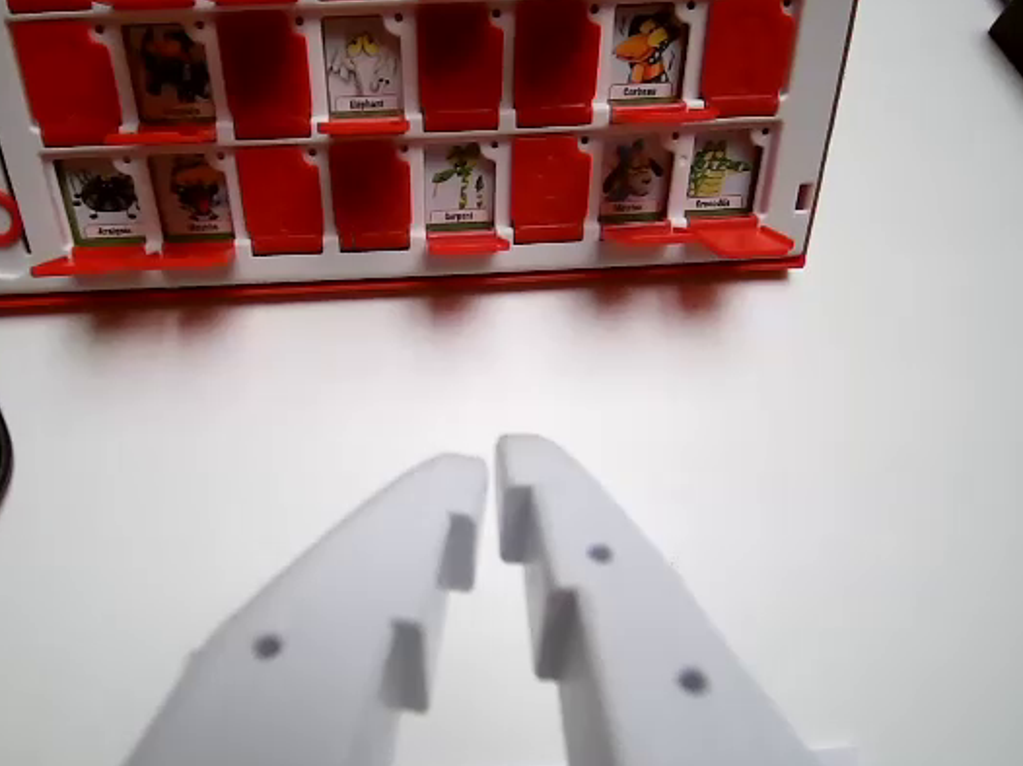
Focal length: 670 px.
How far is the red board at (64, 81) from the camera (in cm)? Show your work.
Actual size ~ 2.9 cm
Endpoints: (26, 90), (113, 71)
Apparent size = sqrt((113 - 26)**2 + (90 - 71)**2) = 89 px
Distance = focal length * actual size / apparent size = 670 * 2.9 / 89 = 21.8 cm
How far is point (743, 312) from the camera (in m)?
0.255
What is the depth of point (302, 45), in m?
0.213
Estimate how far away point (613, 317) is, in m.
0.254
